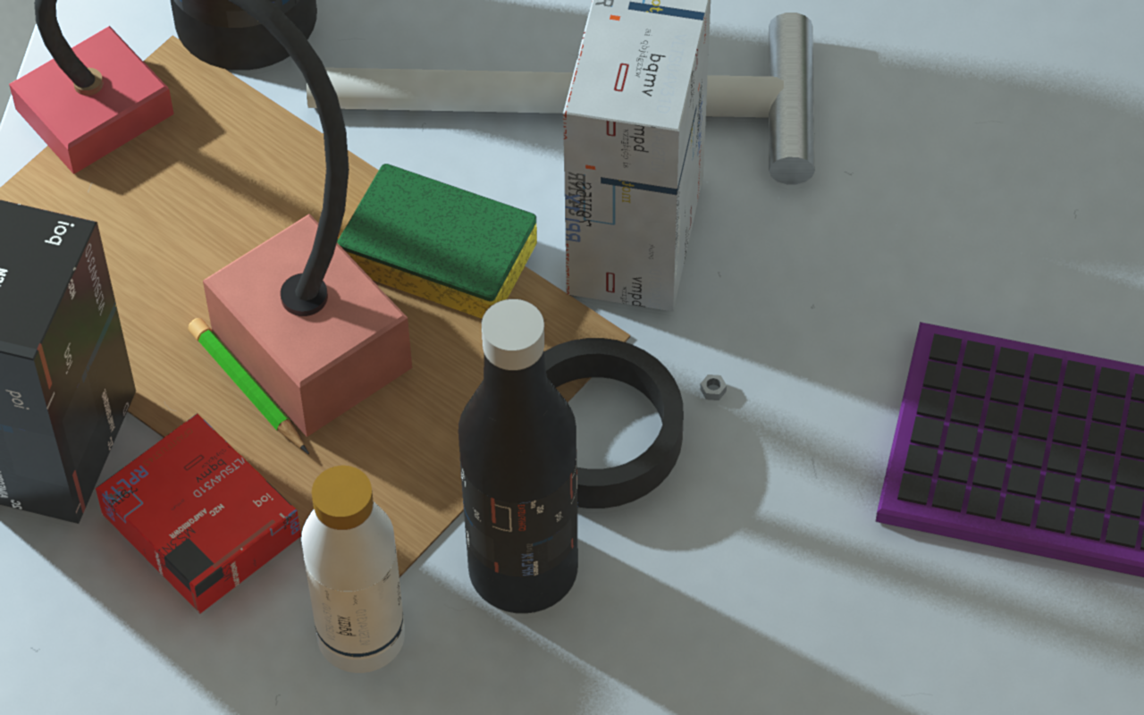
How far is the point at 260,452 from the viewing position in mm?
1715

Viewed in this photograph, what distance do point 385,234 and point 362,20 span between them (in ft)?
0.619

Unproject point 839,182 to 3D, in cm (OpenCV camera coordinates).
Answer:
(15.8, -10.3, 182.0)

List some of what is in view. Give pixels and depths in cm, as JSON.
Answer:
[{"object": "sponge", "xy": [439, 240], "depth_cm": 176.2}, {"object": "bottle", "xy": [352, 573], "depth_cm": 155.4}]

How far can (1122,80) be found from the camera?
1.861m

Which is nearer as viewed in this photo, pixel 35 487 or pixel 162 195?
pixel 35 487

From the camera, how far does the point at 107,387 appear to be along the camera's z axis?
1.685m

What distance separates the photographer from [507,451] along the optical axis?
1535 mm

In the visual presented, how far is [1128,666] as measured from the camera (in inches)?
64.52

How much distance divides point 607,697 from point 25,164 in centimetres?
49.6

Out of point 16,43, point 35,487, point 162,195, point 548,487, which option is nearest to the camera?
point 548,487

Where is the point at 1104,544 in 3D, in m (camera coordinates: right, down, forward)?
(0.287, 0.101, 1.664)

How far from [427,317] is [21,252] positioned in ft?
0.877

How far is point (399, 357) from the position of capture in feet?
5.663

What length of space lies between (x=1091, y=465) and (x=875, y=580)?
137mm

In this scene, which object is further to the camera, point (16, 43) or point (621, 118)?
point (16, 43)

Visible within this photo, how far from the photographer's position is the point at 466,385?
1.739m

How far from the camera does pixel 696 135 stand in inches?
68.21
